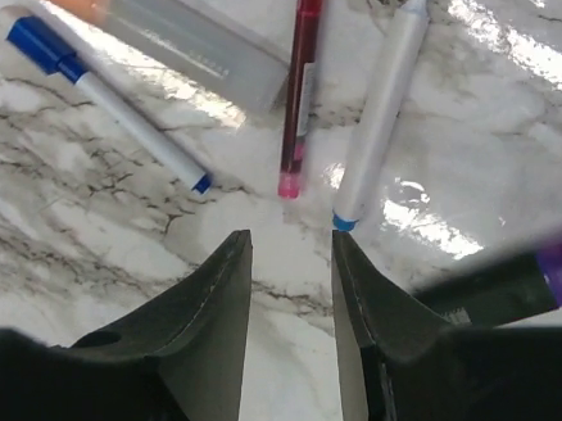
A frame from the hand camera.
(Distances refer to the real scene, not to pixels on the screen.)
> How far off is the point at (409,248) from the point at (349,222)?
3.2 cm
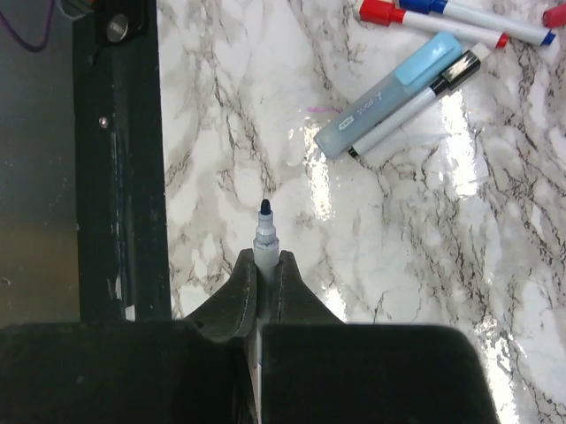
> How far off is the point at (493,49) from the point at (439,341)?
27.0 cm
